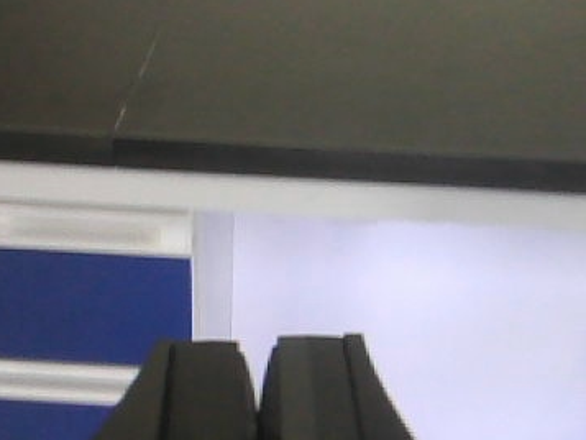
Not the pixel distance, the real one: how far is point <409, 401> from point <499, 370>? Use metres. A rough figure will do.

~0.12 m

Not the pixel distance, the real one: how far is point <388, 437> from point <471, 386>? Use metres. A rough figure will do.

~1.01 m

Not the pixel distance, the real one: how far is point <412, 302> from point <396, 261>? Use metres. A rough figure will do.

~0.06 m

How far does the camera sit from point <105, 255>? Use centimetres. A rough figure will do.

~55 cm

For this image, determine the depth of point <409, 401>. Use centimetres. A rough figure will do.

~108 cm

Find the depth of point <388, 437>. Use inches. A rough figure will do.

~4 in

